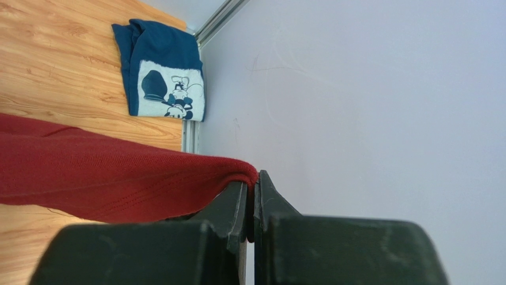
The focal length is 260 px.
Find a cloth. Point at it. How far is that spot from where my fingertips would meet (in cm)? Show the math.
Where the fingertips would meet: pixel (248, 171), depth ≈ 14.9 cm
Cloth: pixel (159, 48), depth ≈ 59.2 cm
Ahead = object depth - fingertip depth = 59.2 - 14.9 = 44.3 cm
Right of the fingertips ≈ -21.1 cm
Down from the fingertips ≈ -23.4 cm
Total distance = √(ahead² + right² + down²) = √(44.3² + (-21.1)² + (-23.4)²) = 54.4 cm
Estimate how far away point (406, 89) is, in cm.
31.4
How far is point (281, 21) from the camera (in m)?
0.513
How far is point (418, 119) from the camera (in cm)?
29.9
